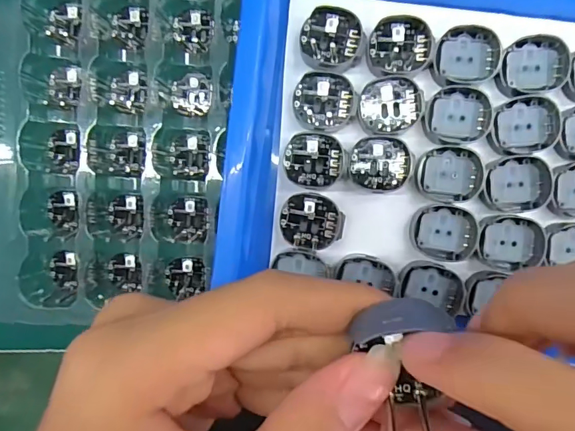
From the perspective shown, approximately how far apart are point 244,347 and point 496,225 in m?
0.139

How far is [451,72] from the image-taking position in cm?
19.7

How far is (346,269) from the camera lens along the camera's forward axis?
0.202m

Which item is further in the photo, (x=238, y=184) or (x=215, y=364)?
(x=238, y=184)

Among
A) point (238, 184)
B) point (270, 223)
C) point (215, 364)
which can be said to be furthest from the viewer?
point (270, 223)

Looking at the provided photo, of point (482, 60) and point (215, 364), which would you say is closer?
point (215, 364)

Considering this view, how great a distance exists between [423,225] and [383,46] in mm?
83

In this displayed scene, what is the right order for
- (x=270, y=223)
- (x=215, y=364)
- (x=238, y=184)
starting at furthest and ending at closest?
(x=270, y=223) > (x=238, y=184) > (x=215, y=364)

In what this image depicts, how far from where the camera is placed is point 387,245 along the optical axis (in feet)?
0.679

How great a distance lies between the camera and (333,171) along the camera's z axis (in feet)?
0.653

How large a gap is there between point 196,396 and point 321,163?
117 mm

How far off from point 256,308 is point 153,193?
0.121 m

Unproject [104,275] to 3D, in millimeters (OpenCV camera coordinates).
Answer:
(-98, 32, 239)

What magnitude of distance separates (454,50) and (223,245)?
135 mm

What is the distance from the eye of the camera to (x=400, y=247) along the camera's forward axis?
20.6 cm

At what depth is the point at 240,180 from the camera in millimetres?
189

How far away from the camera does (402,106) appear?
0.195 m

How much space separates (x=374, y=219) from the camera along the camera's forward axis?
207 mm

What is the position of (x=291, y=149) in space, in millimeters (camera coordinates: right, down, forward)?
(2, -30, 199)

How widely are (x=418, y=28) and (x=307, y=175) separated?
0.082 meters

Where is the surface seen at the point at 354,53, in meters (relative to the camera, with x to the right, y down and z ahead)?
(0.030, -0.072, 0.194)

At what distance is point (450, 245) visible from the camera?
0.649ft

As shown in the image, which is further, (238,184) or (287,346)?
(238,184)
